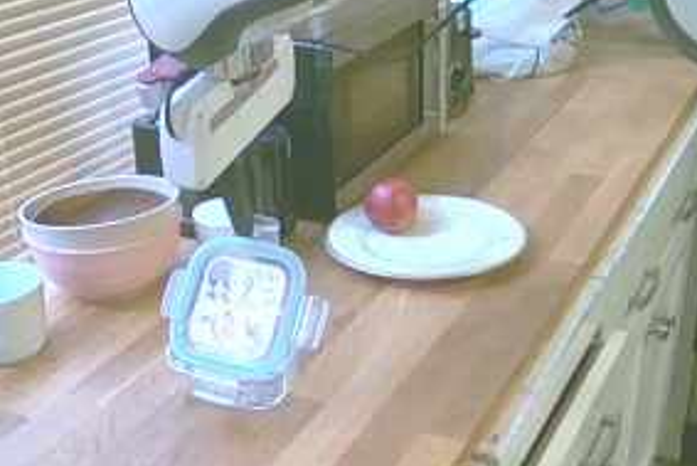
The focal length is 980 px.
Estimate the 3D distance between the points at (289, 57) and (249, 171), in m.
0.114
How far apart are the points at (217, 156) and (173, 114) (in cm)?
6.4
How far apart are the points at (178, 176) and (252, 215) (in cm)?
13.1
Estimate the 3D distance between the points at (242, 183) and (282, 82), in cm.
10.5
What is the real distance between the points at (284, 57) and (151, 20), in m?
0.260
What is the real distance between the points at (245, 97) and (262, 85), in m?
0.030
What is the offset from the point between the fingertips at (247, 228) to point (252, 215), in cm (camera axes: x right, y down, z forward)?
0.5, -1.1, -2.1
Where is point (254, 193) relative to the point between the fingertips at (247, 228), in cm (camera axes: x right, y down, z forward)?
0.8, -3.1, -2.5
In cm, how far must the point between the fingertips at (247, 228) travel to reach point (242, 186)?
6.1
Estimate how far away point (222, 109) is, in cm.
82.3
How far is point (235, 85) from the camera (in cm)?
82.4
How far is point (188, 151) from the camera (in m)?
0.789
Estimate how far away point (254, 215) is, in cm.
92.4
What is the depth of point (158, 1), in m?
0.653
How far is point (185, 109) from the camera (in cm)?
77.9
